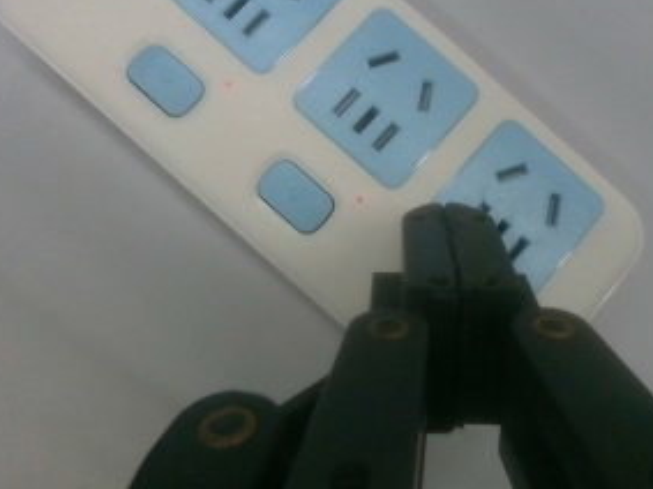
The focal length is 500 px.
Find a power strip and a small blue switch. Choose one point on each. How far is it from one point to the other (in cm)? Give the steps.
Power strip: pixel (264, 68), depth ≈ 12.0 cm
Small blue switch: pixel (160, 74), depth ≈ 11.8 cm
Offset in the image plane ≈ 2.4 cm
Depth offset = 12.0 − 11.8 = 0.2 cm
Total distance = √(offset in the image plane² + depth offset²) = √(2.4² + 0.2²) = 2.4 cm
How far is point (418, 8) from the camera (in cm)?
15.5
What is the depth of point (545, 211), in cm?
12.3
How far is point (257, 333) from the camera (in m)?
0.144
